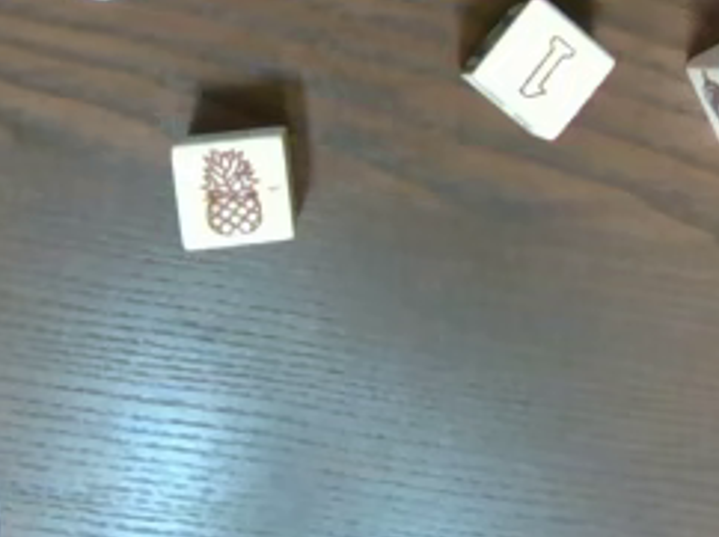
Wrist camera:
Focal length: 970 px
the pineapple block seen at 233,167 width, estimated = 3.1cm.
